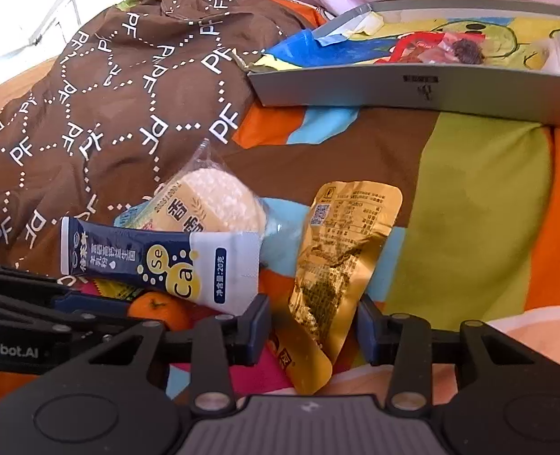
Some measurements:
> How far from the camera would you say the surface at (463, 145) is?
162 millimetres
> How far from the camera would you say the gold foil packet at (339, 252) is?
137 millimetres
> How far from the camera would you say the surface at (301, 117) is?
290 millimetres
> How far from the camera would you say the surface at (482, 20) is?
284 millimetres
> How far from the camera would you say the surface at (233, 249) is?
163 millimetres
